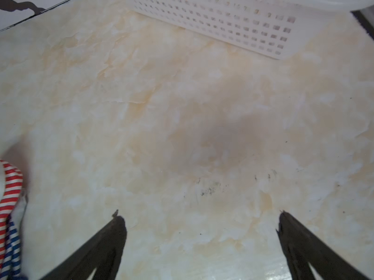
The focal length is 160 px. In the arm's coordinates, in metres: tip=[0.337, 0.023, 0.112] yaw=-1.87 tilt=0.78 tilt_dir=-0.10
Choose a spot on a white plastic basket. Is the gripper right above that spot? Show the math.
White plastic basket: at (226, 26)
Spot straight below the gripper: (216, 204)
Offset right in the image ≈ 0.024 m
Offset up in the image ≈ 0.195 m
Image right, in the arm's axes = (cos(yaw), sin(yaw)) = (cos(-1.87), sin(-1.87)) = (-0.295, -0.956)
Image up, in the arm's axes = (-sin(yaw), cos(yaw)) = (0.956, -0.295)
Move = offset right × image right + offset up × image up = 0.024 × (-0.295, -0.956) + 0.195 × (0.956, -0.295) = (0.179, -0.080) m
Target = tip + move = (0.337, 0.023) + (0.179, -0.080) = (0.516, -0.057) m
Length of the move = √(0.179² + (-0.080)²) = 0.196 m
Lined up (within 0.02 m)? 0.196 ≥ 0.02, so no
